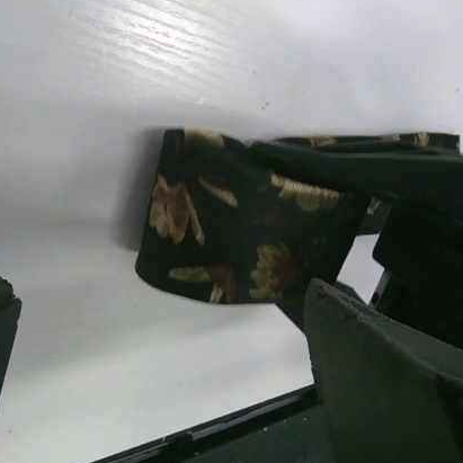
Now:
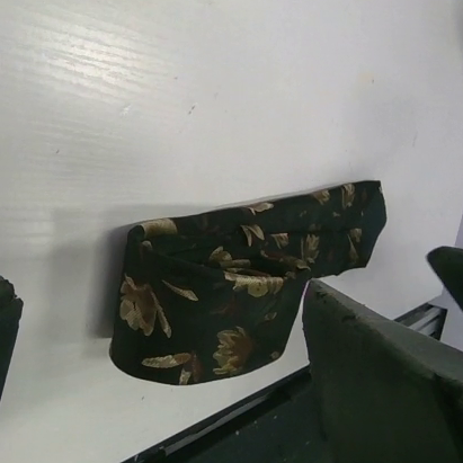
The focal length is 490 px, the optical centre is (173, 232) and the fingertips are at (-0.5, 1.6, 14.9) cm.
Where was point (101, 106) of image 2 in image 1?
[177, 96]
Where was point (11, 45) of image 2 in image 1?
[99, 28]
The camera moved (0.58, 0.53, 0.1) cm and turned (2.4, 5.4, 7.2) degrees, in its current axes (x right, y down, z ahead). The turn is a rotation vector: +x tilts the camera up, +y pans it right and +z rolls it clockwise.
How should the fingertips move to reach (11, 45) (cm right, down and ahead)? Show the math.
Match in image 1: (99, 28)
Lens distortion: small
Corrected for the turn = (99, 28) rotated by (-2.4, -5.4, -7.2) degrees = (29, 61)
Parallax in x = 29 - 11 = 18 px
Pixels from centre = 29 - 173 = -144 px
Depth = (focal length · move right - pixels from centre · move ahead) / parallax = (490 · 0.58 - (-144) · 0.1) / 18 = (284.2 - (-14.4)) / 18 = 298.6 / 18 = 16.6 cm
Right of the camera = (x - centre x) · depth / focal length = (11 - 173) · 16.6 / 490 = -5.5 cm
Down from the camera = (y - centre y) · depth / focal length = (45 - 232) · 16.6 / 490 = -6.3 cm
Offset = (right, down, depth) - fingertips = (-5.5, -6.3, 16.6) - (-0.5, 1.6, 14.9) = (-5.0, -7.9, 1.7) cm
Between the fingers? no
